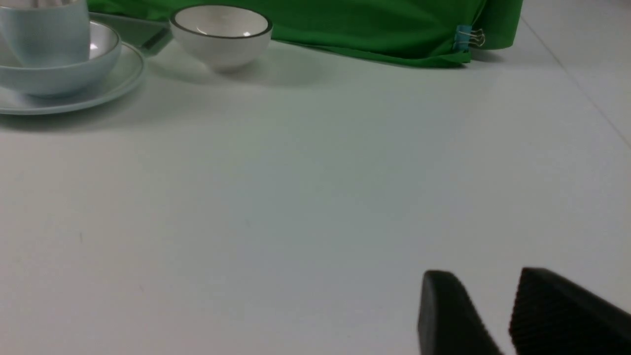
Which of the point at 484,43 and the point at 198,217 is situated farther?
the point at 484,43

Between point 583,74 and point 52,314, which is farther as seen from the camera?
point 583,74

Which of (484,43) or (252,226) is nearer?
(252,226)

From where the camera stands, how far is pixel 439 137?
46.7 centimetres

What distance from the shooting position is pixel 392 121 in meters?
0.48

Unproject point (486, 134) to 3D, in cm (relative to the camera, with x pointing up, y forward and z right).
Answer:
(5.5, 48.4, 17.5)

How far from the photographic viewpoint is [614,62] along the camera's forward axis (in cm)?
72.2

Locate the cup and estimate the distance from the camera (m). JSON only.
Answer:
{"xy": [46, 32], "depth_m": 0.384}

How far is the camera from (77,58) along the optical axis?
0.42 meters

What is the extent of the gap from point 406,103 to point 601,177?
214 mm

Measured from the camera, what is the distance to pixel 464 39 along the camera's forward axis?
0.60 meters

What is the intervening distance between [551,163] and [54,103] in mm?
478

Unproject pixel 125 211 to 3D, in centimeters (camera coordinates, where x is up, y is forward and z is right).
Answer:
(-1.9, 32.6, -14.4)

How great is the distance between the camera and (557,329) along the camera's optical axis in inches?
4.01

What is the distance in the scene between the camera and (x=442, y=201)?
1.242ft

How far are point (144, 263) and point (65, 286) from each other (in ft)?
0.15

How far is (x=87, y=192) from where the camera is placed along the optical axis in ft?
1.11

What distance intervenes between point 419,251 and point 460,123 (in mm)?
225
